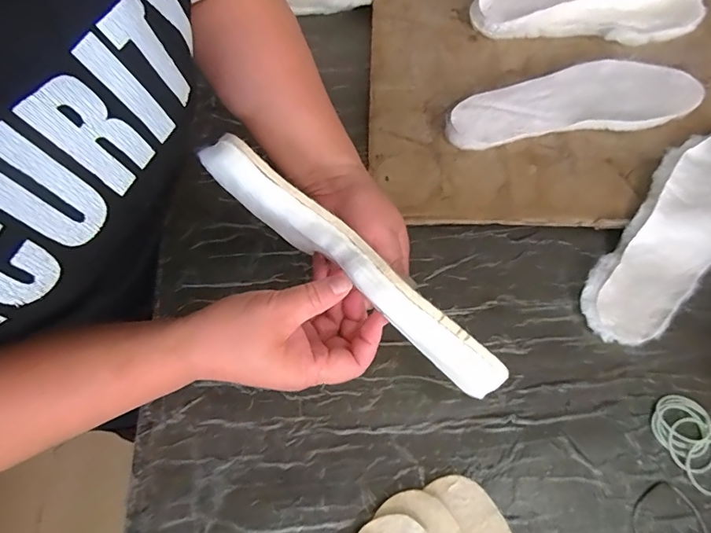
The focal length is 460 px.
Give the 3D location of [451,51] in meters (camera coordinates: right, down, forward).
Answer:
(0.120, -0.271, 0.578)

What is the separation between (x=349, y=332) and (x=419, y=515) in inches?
5.75

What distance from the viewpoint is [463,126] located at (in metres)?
0.500

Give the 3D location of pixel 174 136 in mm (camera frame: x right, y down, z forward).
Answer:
(-115, -83, 291)

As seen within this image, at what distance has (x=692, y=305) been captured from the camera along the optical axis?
441 mm

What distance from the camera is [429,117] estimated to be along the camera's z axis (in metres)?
0.532

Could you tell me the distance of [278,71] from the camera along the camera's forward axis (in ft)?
1.221

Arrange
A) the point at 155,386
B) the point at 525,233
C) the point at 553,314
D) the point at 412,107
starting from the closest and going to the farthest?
the point at 155,386, the point at 553,314, the point at 525,233, the point at 412,107

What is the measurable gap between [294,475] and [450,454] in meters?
0.127

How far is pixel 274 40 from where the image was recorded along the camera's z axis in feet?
1.216

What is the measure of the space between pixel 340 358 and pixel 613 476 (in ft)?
0.820

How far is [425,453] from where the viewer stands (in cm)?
37.7

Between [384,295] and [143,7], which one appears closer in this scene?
[143,7]

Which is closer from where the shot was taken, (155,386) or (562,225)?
(155,386)

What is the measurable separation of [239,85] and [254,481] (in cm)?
31.6

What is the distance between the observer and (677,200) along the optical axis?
17.50 inches

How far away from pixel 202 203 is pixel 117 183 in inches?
8.90

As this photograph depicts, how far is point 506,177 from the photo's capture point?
0.494 meters

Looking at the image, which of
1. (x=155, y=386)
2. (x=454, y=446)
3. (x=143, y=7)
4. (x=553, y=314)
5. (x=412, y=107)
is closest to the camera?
(x=143, y=7)

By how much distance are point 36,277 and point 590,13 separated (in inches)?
25.26

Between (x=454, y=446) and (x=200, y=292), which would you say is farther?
(x=200, y=292)

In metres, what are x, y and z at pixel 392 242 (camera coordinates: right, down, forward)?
(0.030, -0.019, 0.372)

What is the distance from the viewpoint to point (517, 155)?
503 mm
